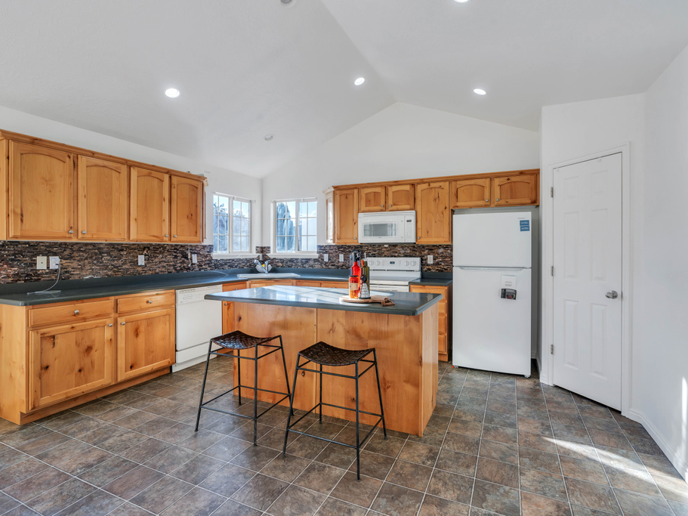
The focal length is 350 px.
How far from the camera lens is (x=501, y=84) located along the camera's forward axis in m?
3.15

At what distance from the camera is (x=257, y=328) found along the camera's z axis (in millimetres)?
2915

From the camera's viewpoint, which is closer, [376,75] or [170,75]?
[170,75]

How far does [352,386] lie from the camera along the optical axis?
102 inches

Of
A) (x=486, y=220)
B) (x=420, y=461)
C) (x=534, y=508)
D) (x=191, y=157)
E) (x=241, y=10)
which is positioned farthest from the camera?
(x=191, y=157)

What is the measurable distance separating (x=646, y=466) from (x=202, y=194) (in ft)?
15.4

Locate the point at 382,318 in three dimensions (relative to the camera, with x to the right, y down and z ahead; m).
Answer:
(0.27, 0.41, 2.41)

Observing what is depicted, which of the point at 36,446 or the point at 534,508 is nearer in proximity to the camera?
the point at 534,508

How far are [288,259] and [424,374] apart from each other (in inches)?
146

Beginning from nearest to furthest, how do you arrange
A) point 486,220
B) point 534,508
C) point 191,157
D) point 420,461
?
point 534,508 → point 420,461 → point 486,220 → point 191,157

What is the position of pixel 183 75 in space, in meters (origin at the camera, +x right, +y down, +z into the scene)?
(-1.39, -1.58, 3.10)

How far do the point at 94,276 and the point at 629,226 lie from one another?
4690mm

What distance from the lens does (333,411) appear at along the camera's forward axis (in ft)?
8.85

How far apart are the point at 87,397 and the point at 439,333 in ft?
11.2

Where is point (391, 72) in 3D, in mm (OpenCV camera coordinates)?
(510, -1961, 3724)

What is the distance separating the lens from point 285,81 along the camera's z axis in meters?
3.61

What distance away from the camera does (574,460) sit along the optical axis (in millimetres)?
2079

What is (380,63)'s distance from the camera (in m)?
3.57

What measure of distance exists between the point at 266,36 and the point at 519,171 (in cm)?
292

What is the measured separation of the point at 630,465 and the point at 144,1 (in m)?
4.19

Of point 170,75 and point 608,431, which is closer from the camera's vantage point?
point 608,431

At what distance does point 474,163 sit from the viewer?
14.5 feet

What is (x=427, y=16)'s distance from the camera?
8.13ft
